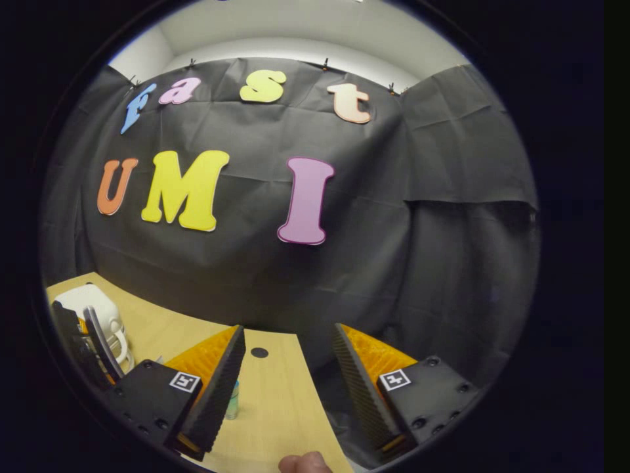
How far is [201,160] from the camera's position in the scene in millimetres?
658

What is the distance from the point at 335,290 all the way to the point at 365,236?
251 millimetres

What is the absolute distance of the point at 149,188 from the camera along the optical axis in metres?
0.627

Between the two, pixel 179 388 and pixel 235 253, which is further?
pixel 235 253

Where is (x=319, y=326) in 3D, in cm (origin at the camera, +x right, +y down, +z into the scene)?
(2.5, 38.2, 75.8)

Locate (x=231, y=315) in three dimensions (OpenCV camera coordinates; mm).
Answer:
(-297, 321, 695)

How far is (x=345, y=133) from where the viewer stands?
0.768 m

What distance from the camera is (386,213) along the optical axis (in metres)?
0.840

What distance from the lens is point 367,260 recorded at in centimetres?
81.6

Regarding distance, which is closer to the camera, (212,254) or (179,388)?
(179,388)

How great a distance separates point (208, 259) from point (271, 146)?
1.640ft

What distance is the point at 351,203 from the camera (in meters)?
0.788

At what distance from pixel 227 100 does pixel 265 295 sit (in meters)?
0.905

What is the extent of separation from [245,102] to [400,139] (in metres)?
0.709

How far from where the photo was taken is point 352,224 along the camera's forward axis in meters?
0.786

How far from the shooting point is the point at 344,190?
0.771m
